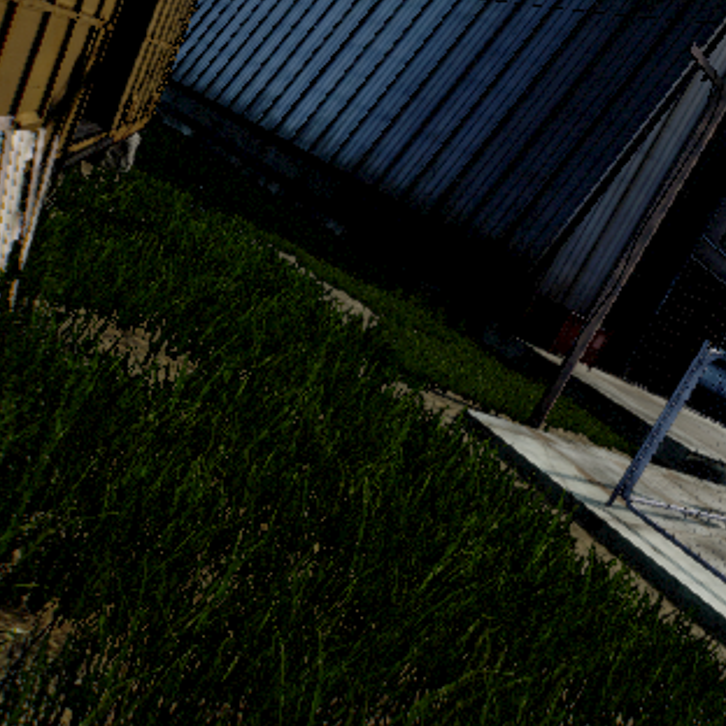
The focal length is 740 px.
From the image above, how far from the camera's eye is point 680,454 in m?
14.1

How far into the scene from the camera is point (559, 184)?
1880 cm

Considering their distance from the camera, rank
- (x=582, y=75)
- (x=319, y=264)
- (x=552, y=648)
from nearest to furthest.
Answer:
(x=552, y=648) < (x=319, y=264) < (x=582, y=75)

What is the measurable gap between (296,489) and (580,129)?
17.3 meters

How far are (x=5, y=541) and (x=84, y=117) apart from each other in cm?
942

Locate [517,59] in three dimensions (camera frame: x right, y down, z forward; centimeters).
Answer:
(480, -932, 2192)

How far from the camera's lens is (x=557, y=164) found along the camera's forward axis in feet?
62.3

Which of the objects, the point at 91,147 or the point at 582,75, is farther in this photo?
the point at 582,75

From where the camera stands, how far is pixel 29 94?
6229 millimetres

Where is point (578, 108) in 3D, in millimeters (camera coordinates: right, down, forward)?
(5943, -6999, 19554)

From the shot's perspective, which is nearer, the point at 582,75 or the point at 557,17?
the point at 582,75

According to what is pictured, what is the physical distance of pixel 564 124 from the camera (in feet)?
64.3

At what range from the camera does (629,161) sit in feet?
61.7

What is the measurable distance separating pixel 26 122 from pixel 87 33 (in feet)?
5.20

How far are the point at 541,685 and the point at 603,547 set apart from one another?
4390mm

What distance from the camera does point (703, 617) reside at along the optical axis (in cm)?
697

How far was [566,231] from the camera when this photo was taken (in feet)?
61.5

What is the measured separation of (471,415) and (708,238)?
16.4 m

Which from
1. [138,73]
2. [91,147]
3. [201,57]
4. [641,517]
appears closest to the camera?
[641,517]

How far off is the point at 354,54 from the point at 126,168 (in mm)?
15994

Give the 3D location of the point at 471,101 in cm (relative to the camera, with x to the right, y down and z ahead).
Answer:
(342, -814, 2237)

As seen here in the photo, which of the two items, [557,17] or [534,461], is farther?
[557,17]

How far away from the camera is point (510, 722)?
142 inches
